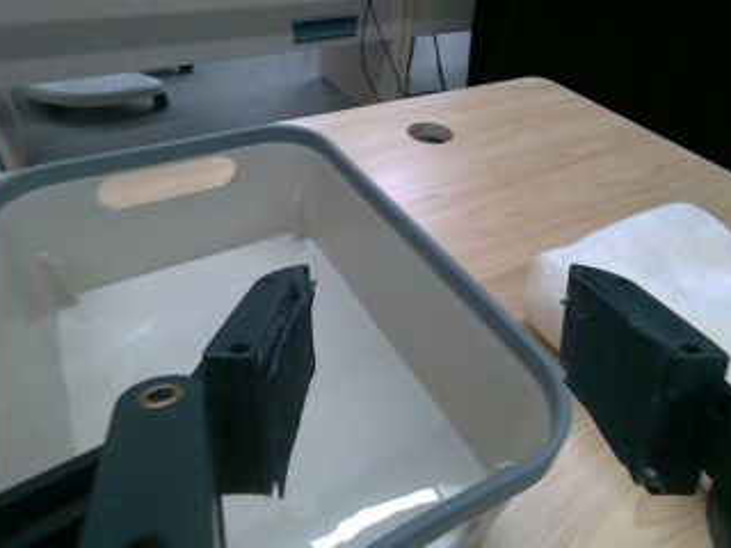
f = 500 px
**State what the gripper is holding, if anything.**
The gripper is open and isn't holding anything.

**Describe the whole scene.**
A pale plastic bin with a grey rim sits on a light wooden table, with a folded white cloth to its right. Two black gripper fingers reach into view from the bottom of the photo. Behind the table are a grey floor, some cables and part of a wheeled base.

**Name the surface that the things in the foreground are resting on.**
A light wooden table

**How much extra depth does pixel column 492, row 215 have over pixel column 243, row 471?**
Approximately 13.6 inches.

